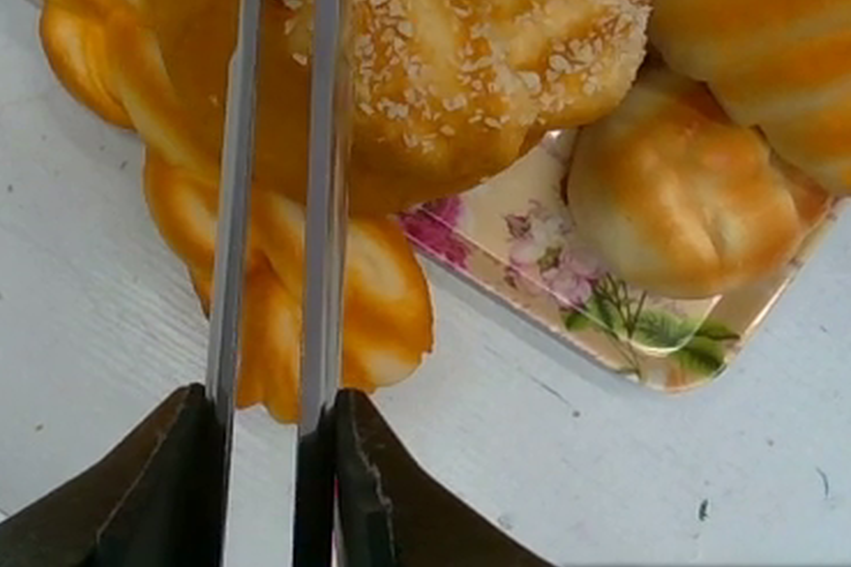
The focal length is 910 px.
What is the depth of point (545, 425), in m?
0.33
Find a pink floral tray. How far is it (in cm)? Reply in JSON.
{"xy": [503, 236], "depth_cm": 31.7}
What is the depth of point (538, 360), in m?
0.33
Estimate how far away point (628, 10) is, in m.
0.21
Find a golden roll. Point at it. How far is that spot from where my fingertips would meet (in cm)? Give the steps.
Where the fingertips would meet: pixel (269, 408), depth ≈ 14.9 cm
Golden roll: pixel (683, 197), depth ≈ 26.7 cm
Ahead = object depth - fingertip depth = 26.7 - 14.9 = 11.8 cm
Right of the fingertips ≈ 11.8 cm
Down from the fingertips ≈ -5.0 cm
Distance = sqrt(ahead^2 + right^2 + down^2) = sqrt(11.8^2 + 11.8^2 + (-5.0)^2) = 17.4 cm
